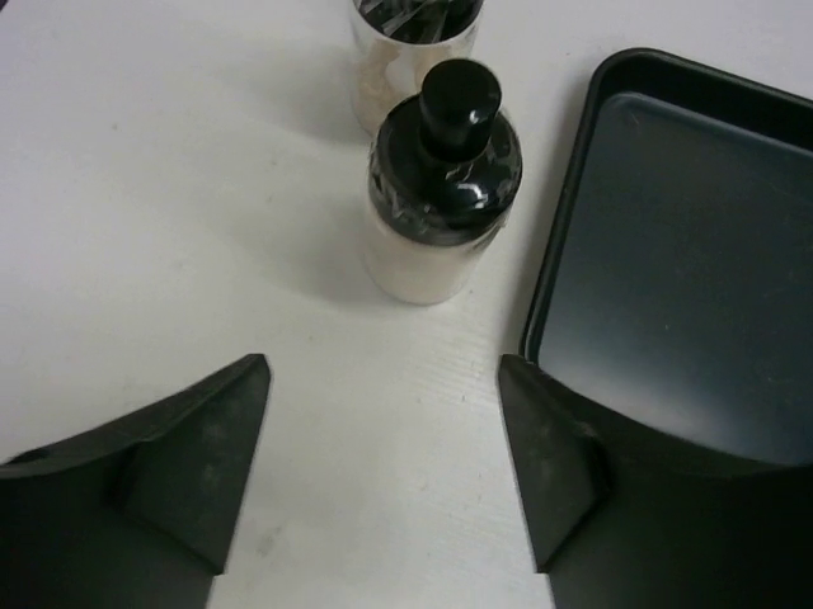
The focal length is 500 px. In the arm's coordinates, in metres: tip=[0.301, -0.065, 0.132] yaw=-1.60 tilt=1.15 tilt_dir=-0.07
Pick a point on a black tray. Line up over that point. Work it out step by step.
Black tray: at (673, 307)
Going straight down, the gripper lands at: (366, 402)
Gap right in the image ≈ 0.180 m
Gap up in the image ≈ 0.055 m
Image right, in the arm's axes = (cos(yaw), sin(yaw)) = (cos(-1.60), sin(-1.60)) = (-0.029, -1.000)
Image up, in the arm's axes = (-sin(yaw), cos(yaw)) = (1.000, -0.029)
Move = gap right × image right + gap up × image up = 0.180 × (-0.029, -1.000) + 0.055 × (1.000, -0.029) = (0.050, -0.182) m
Goal = tip + move = (0.301, -0.065) + (0.050, -0.182) = (0.351, -0.247) m
Distance to move = √(0.050² + (-0.182)²) = 0.189 m
Already lined up (within 0.02 m)? 0.189 ≥ 0.02, so no
